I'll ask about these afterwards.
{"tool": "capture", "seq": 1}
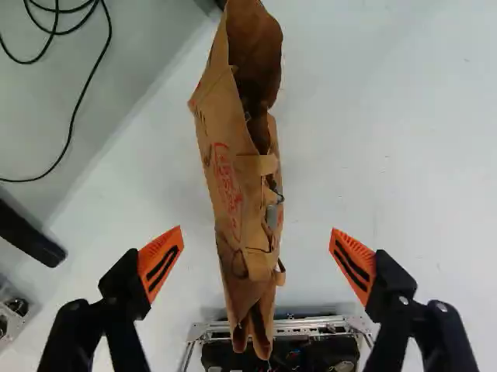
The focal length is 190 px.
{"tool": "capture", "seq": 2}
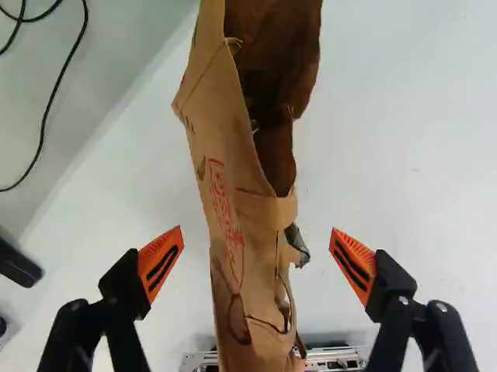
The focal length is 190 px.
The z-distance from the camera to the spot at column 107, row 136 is 402 millimetres.
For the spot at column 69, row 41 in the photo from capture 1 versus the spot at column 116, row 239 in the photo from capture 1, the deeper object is the spot at column 116, row 239 in the photo from capture 1.
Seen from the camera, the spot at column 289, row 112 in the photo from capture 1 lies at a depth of 452 millimetres.
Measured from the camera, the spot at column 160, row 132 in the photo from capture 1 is 476 millimetres away.
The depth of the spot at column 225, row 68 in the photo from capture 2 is 93 millimetres.
